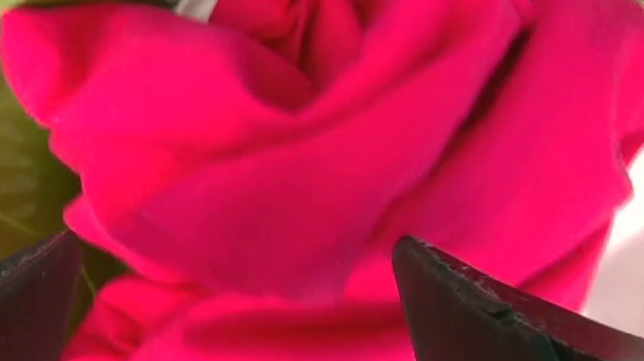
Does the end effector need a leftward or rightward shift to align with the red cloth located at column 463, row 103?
For the red cloth located at column 463, row 103, it's right.

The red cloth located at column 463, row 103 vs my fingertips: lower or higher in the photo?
The red cloth located at column 463, row 103 is higher in the photo.

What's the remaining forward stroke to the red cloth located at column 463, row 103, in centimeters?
Still 4.5 centimeters.

